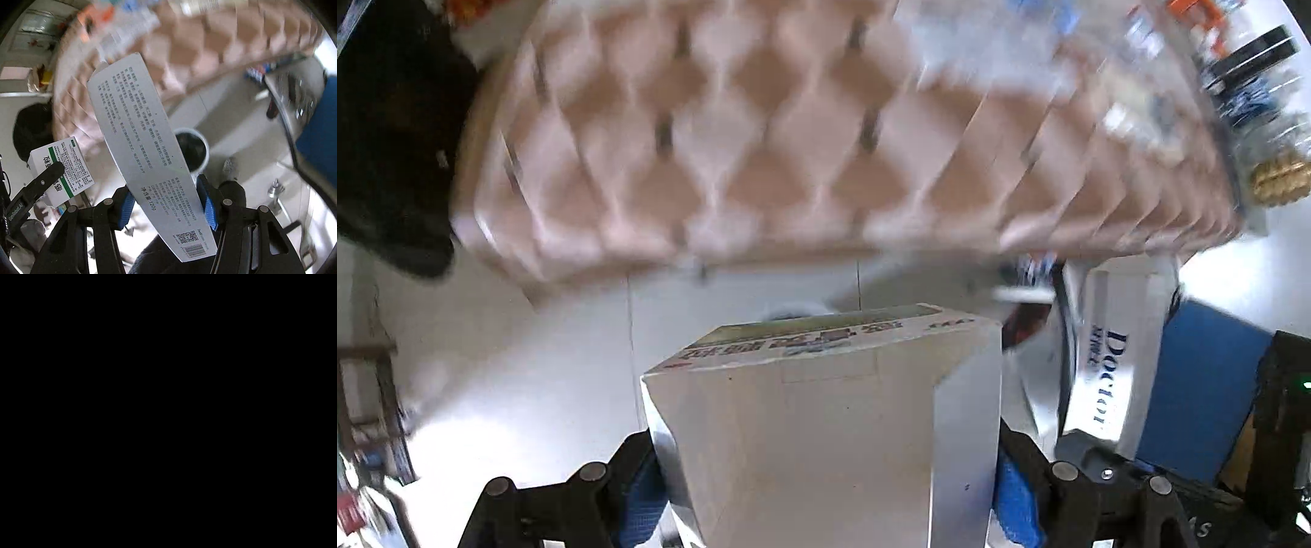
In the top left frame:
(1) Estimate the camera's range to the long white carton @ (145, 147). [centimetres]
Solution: 9.0 cm.
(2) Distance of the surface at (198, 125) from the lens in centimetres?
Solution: 87.0 cm.
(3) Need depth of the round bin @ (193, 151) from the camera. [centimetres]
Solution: 78.4 cm.
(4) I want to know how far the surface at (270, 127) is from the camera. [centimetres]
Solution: 67.4 cm.
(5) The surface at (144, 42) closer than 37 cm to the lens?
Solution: Yes.
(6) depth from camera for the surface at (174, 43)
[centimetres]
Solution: 13.8 cm.
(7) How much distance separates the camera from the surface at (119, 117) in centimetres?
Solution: 8.8 cm.
